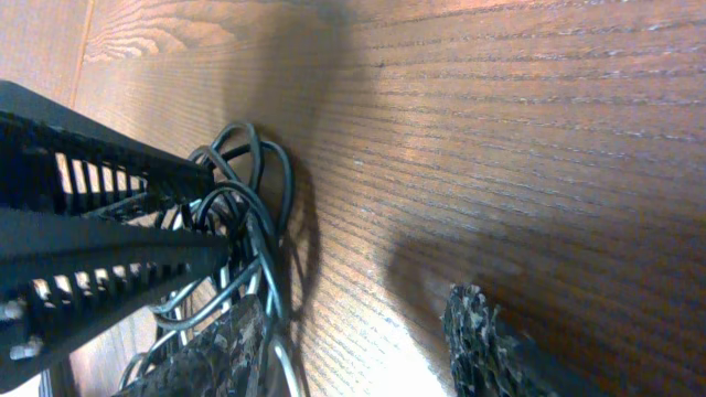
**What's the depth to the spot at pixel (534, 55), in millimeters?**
Roughly 92 millimeters from the viewpoint.

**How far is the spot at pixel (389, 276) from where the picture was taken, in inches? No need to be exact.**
5 inches from the camera.

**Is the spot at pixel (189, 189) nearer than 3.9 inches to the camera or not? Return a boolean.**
false

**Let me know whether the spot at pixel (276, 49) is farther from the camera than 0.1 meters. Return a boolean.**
true

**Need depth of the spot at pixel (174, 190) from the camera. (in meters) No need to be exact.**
Somewhere near 0.14 meters.

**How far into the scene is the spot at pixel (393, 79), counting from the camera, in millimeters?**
Depth: 124 millimeters.

